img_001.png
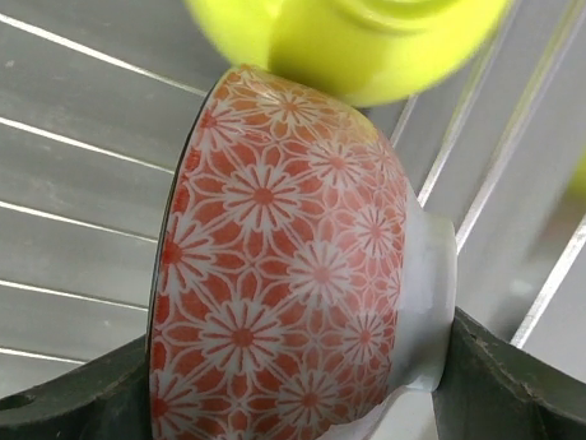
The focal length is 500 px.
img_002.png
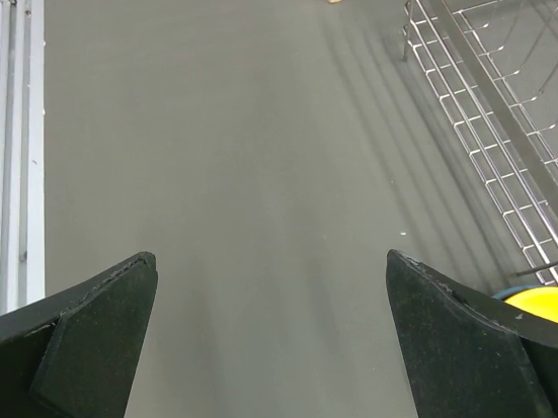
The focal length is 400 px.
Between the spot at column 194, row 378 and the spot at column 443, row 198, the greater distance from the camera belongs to the spot at column 443, row 198.
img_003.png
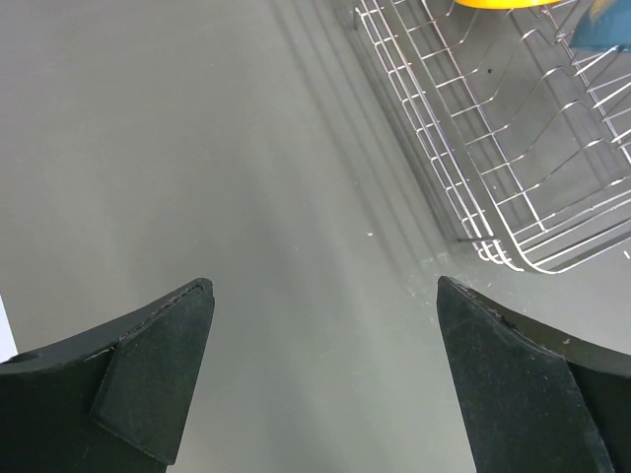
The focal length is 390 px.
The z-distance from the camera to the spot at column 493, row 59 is 38.5 cm.
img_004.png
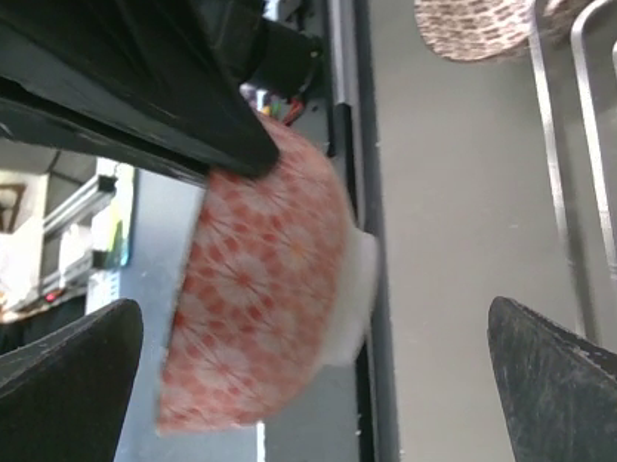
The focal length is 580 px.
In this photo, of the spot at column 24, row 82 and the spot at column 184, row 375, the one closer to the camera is the spot at column 24, row 82.
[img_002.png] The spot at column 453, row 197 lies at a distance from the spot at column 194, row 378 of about 26.7 cm.
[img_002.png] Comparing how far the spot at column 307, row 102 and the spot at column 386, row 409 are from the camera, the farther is the spot at column 307, row 102.
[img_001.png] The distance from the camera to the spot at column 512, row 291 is 27.9 cm.
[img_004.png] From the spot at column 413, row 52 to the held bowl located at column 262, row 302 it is 35.1 cm.
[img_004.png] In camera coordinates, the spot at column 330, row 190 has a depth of 17.7 cm.
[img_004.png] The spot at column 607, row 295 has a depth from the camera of 30.8 cm.
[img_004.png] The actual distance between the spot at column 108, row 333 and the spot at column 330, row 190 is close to 7.8 cm.
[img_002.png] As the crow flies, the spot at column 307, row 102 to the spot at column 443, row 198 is 15.7 cm.
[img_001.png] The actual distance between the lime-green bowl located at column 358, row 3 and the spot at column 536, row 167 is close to 17.0 cm.
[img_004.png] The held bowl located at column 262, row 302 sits 15.8 cm from the camera.
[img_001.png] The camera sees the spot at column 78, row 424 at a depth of 6.7 cm.
